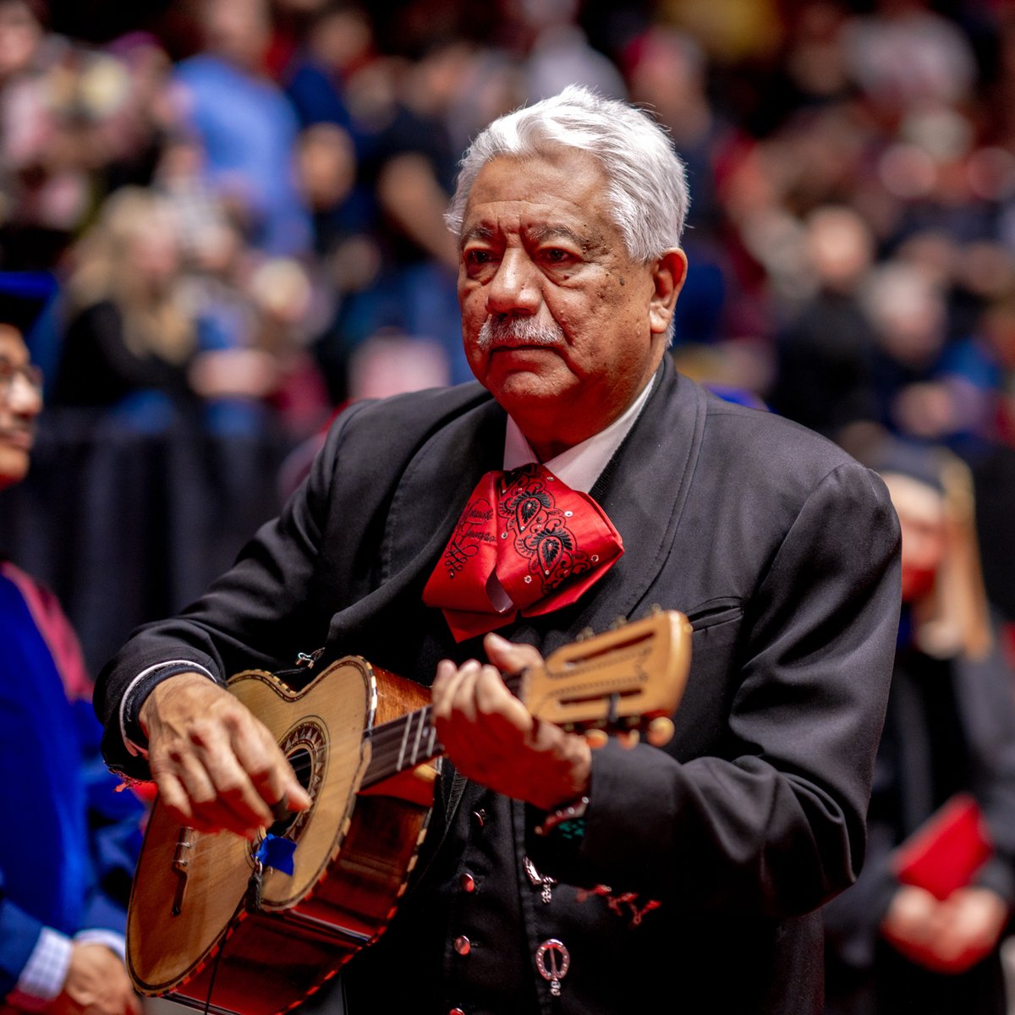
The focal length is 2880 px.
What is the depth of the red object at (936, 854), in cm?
841.4
